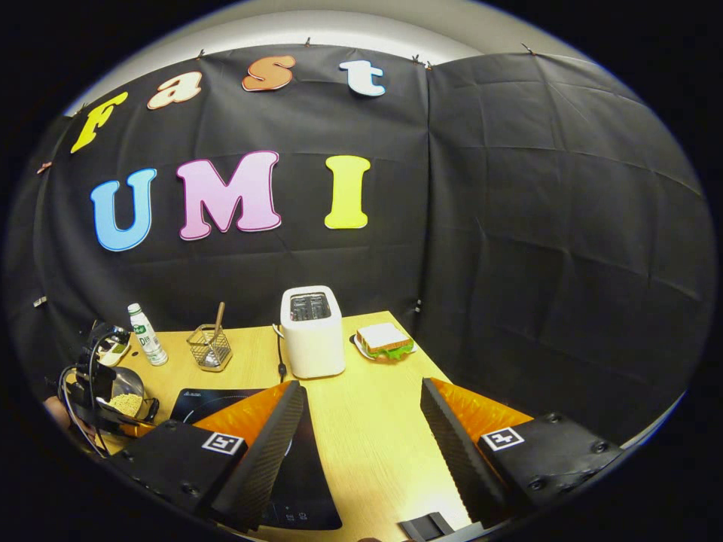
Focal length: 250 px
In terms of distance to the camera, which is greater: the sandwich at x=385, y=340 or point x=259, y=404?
The sandwich at x=385, y=340.
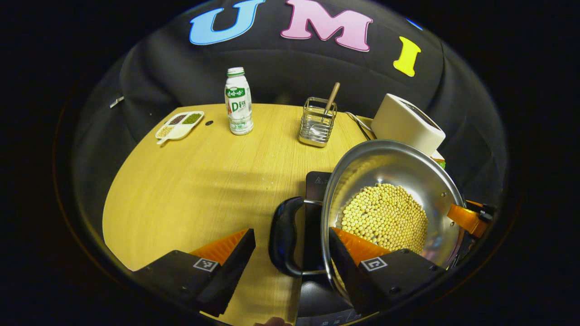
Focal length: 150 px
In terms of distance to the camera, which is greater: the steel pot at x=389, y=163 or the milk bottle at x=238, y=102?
The milk bottle.
